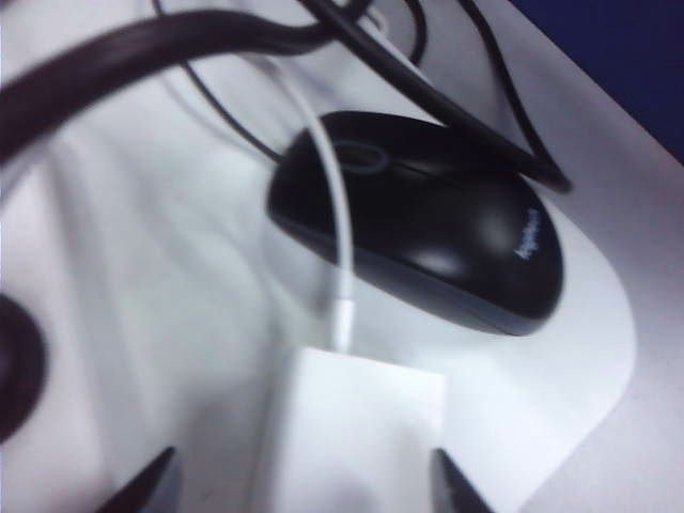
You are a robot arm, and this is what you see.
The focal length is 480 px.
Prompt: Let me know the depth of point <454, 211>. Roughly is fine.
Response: 147 mm

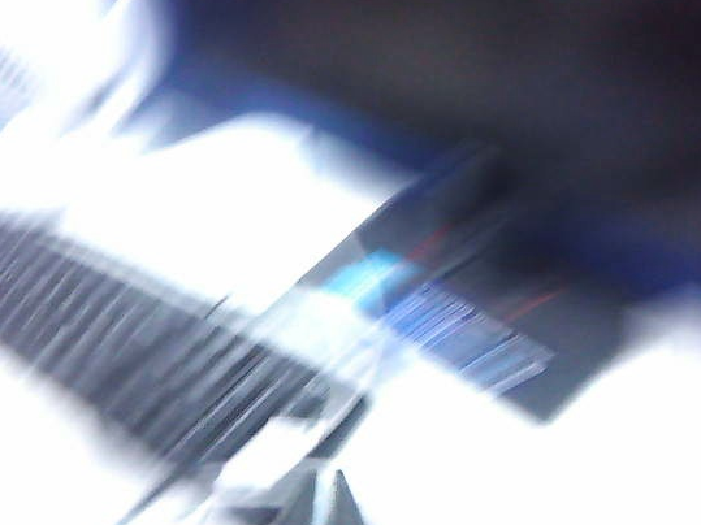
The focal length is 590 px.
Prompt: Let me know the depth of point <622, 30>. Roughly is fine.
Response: 281 mm

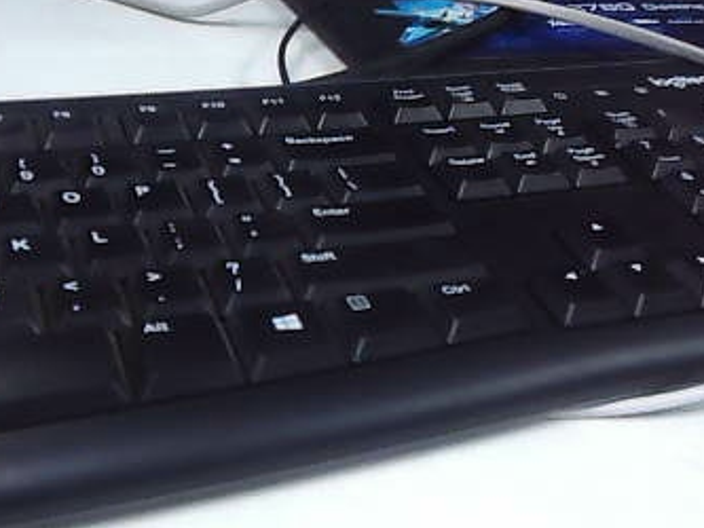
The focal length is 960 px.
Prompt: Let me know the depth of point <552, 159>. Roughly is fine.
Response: 276 mm

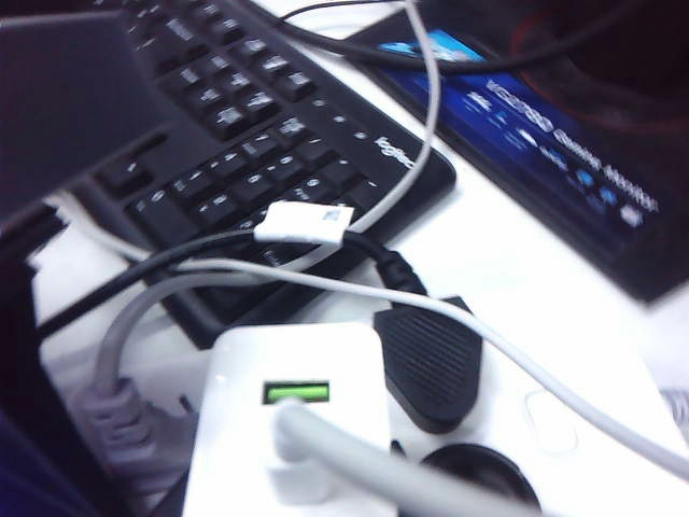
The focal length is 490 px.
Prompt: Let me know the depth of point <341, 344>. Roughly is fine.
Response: 90 mm

